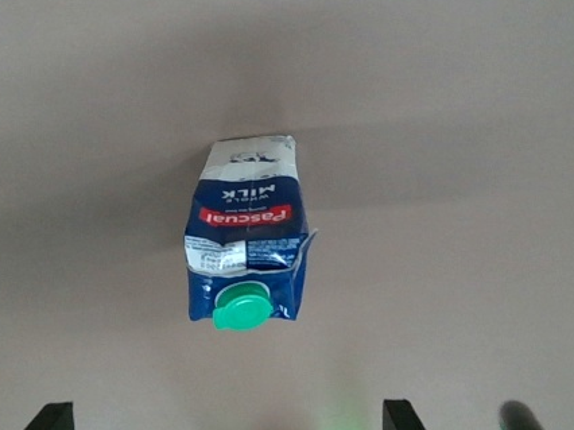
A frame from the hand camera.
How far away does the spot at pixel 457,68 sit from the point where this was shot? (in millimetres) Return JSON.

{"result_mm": 440}

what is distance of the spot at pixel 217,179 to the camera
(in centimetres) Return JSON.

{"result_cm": 37.0}

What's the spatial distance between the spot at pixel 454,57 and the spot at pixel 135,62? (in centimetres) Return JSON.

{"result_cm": 26.7}

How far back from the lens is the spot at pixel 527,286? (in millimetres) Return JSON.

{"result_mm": 539}

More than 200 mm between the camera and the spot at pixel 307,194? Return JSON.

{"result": true}

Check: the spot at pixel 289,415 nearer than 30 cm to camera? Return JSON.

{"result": false}

